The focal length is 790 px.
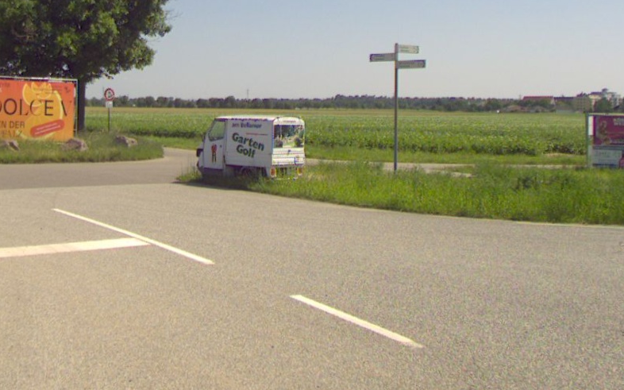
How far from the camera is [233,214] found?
12.0 m

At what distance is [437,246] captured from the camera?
986cm

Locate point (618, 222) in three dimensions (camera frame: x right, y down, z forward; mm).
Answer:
(4355, 339, 13056)

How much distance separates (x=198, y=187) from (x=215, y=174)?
1210 mm

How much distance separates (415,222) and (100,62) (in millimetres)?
27810

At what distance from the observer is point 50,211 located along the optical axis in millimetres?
11370

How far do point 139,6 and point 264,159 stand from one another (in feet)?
75.2

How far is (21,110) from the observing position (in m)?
30.3

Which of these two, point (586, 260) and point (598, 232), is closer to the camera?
point (586, 260)

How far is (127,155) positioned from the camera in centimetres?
2996

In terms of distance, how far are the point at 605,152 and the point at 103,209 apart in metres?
17.9

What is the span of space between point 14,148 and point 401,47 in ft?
49.3

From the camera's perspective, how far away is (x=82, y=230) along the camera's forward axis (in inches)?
379

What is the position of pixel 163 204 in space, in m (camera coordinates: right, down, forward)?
(-2.45, 0.17, 13.03)

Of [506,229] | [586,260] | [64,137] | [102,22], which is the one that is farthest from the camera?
[102,22]

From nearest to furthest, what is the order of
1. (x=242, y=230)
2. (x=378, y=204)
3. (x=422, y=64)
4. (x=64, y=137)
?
1. (x=242, y=230)
2. (x=378, y=204)
3. (x=422, y=64)
4. (x=64, y=137)

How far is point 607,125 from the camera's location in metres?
25.5

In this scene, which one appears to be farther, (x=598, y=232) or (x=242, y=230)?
(x=598, y=232)

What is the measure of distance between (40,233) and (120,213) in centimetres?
220

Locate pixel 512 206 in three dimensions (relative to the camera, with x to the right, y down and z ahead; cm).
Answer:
(303, 13, 1357)

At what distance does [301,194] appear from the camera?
15.6 m

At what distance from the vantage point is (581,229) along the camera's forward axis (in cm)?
1217

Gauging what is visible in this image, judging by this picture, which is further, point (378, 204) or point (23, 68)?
point (23, 68)
